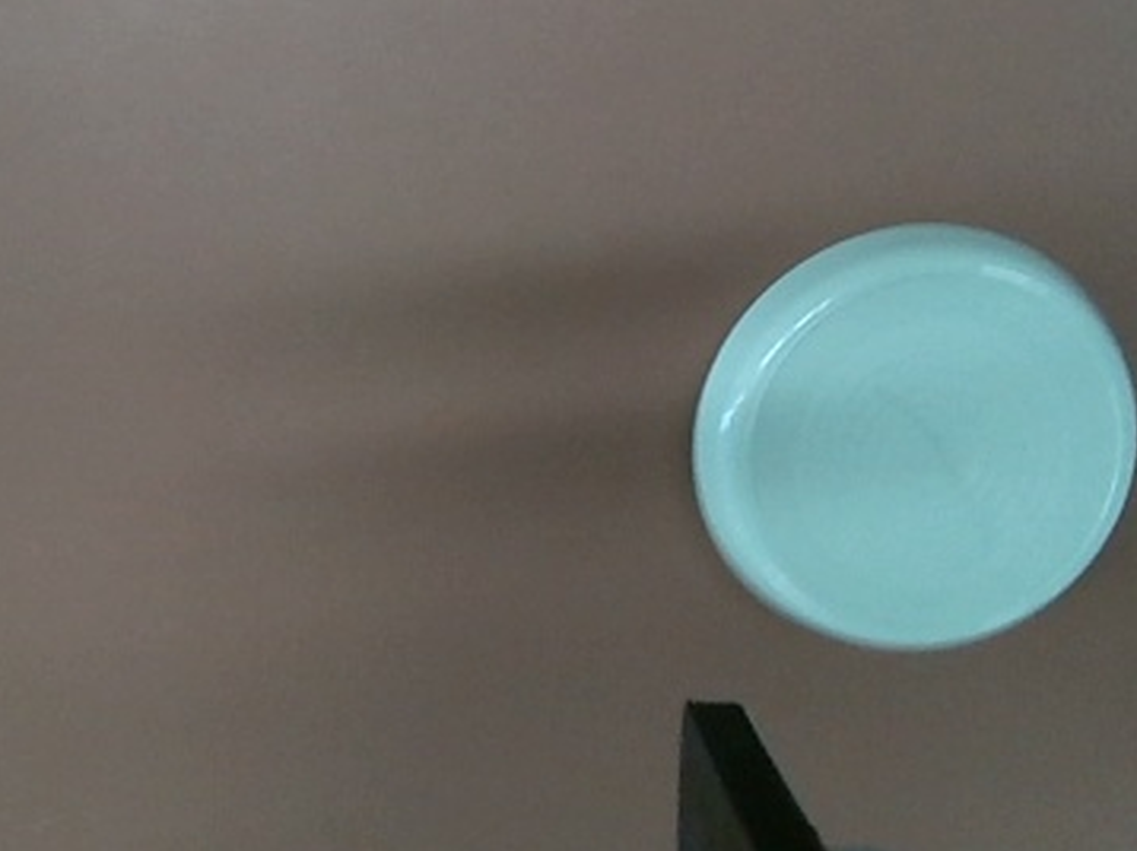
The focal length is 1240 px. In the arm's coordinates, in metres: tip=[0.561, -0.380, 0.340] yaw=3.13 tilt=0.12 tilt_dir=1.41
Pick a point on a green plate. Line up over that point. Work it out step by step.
Green plate: pixel (922, 433)
Spot straight below the gripper: (387, 239)
Error right in the image ≈ 0.215 m
Error up in the image ≈ -0.079 m
Image right, in the arm's axes = (cos(yaw), sin(yaw)) = (cos(3.13), sin(3.13)) = (-1.000, 0.012)
Image up, in the arm's axes = (-sin(yaw), cos(yaw)) = (-0.012, -1.000)
Move = error right · image right + error up · image up = 0.215 · (-1.000, 0.012) + (-0.079) · (-0.012, -1.000) = (-0.214, 0.082) m
Target = tip + move = (0.561, -0.380) + (-0.214, 0.082) = (0.347, -0.298) m
Distance to move = √((-0.214)² + 0.082²) = 0.229 m
Lined up before the move (within 0.02 m)? 0.229 ≥ 0.02, so no
